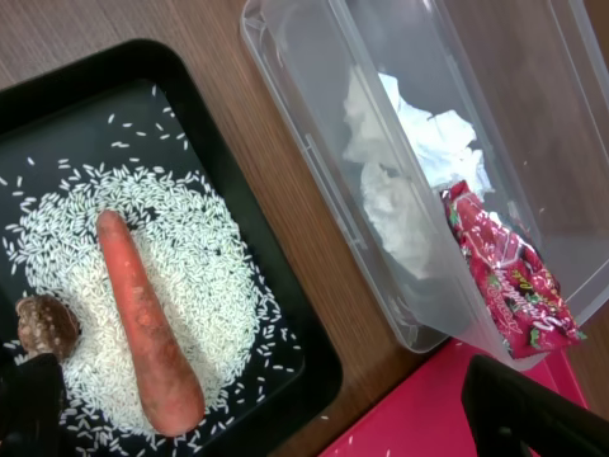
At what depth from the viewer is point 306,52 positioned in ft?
0.931

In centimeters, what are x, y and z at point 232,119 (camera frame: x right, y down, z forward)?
(-5.4, -8.1, 30.3)

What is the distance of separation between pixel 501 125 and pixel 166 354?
0.348 m

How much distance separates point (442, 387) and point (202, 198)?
0.272 meters

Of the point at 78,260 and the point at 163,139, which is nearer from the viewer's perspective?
the point at 78,260

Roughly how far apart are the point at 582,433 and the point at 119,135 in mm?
276

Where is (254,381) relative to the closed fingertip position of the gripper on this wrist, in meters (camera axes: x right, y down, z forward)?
(-0.028, 0.080, 0.208)

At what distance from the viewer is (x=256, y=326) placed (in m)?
0.305

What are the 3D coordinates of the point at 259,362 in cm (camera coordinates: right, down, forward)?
(-3.4, 10.0, 30.5)

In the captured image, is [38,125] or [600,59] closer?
[38,125]

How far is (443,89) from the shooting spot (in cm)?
38.5

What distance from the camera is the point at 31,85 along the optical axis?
0.717ft

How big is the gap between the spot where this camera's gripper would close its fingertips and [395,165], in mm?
183

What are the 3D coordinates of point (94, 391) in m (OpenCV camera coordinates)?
(-0.137, 0.107, 0.255)

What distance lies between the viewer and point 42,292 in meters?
0.244

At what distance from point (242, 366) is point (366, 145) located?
7.26 inches

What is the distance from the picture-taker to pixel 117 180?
0.866 ft

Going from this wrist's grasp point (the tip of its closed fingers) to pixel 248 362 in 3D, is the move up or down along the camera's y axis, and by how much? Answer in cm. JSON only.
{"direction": "down", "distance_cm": 6.5}

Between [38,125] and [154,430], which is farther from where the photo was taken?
[154,430]

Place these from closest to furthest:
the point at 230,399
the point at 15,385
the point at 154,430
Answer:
the point at 15,385 < the point at 154,430 < the point at 230,399

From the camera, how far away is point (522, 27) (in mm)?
334

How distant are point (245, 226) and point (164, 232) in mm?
57

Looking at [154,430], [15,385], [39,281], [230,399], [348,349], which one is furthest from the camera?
[348,349]

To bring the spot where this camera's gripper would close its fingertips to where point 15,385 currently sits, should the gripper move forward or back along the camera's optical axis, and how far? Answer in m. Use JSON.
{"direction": "back", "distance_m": 0.022}

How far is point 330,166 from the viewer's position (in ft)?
1.071

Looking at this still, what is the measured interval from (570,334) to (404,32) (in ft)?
0.887

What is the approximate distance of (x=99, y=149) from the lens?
260 mm
